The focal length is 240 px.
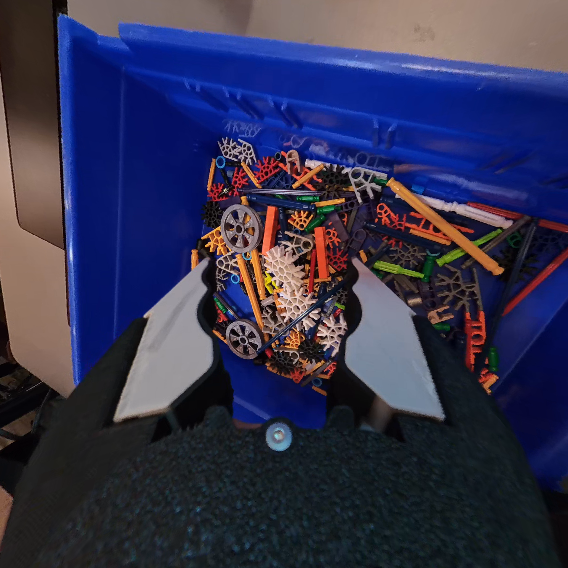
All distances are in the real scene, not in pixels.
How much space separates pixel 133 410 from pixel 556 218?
206 millimetres

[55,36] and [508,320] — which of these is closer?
[508,320]

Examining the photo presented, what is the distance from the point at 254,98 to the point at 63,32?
0.086 m

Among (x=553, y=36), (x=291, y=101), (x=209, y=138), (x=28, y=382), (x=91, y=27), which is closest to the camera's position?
(x=291, y=101)

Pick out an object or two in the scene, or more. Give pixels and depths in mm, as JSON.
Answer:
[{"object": "plain beige wall", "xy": [399, 33], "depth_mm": 142}, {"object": "deep blue bin", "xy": [147, 184], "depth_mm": 160}]

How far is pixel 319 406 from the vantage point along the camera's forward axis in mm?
204

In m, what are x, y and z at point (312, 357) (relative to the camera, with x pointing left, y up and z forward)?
(-0.024, -0.063, 0.204)

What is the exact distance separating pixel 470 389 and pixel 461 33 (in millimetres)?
188

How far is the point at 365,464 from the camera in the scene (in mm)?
47

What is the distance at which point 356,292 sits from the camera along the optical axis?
10.2cm

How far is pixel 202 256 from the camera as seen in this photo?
0.736 feet

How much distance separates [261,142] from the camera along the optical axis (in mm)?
174

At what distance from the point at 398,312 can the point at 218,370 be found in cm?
6.8

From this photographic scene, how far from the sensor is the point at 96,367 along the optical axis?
0.231 ft

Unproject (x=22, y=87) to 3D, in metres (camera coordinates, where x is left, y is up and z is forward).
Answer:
(0.285, 0.214, 0.260)

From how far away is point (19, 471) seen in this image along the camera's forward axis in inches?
13.13

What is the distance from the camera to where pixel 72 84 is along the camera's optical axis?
0.365 feet

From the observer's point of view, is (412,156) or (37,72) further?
(37,72)
